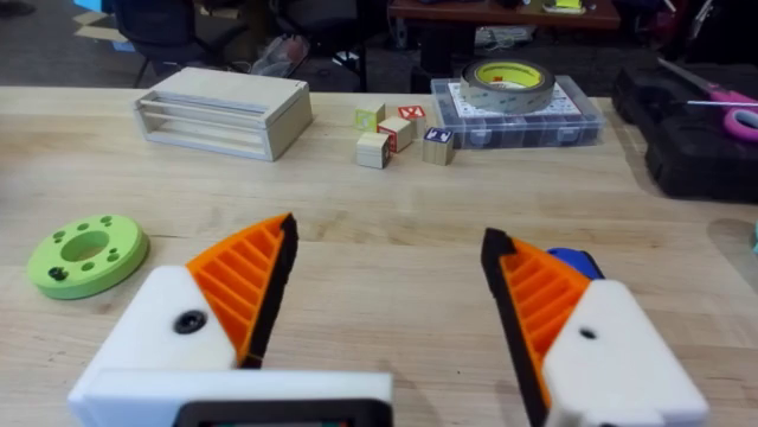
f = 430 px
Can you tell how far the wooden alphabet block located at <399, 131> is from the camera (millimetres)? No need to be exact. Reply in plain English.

Around 501 mm.

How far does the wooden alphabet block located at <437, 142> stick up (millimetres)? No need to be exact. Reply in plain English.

It stands 31 mm high.

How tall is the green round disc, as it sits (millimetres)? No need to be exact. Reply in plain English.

I'd say 25 mm.

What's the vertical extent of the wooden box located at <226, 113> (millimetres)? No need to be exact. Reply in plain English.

I'd say 54 mm.

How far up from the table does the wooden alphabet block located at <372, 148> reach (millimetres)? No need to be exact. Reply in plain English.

It stands 32 mm high.

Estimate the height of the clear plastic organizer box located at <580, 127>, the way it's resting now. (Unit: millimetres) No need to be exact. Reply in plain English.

I'd say 34 mm.

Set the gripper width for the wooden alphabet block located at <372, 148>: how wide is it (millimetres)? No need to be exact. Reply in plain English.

36 mm wide.

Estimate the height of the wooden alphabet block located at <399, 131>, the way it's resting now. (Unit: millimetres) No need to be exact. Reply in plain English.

It stands 32 mm high.

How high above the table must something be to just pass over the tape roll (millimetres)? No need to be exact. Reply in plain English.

Its top is 61 mm up.

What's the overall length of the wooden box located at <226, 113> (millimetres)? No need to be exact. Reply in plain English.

That's around 204 mm.

